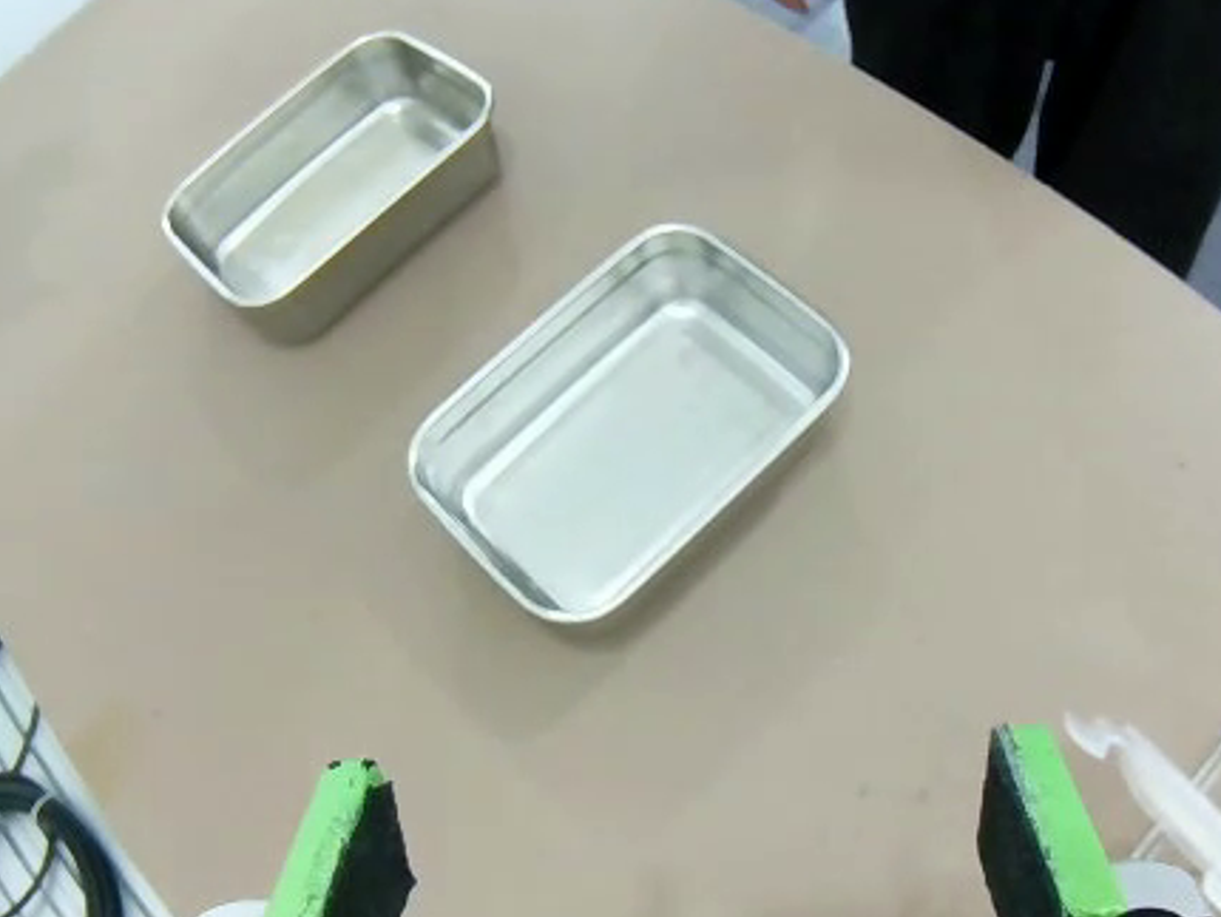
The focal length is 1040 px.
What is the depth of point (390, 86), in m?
0.595
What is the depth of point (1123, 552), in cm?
46.1
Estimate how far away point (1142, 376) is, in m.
0.492
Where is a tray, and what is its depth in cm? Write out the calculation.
Pixel: (651, 396)
Edges: (537, 319), (717, 512)
Size in pixels = sqrt((717 - 537)^2 + (512 - 319)^2) = 264 px
Real size ≈ 12.4 cm
Depth = focal length * real size / size in pixels = 1040 * 12.4 / 264 = 48.8 cm
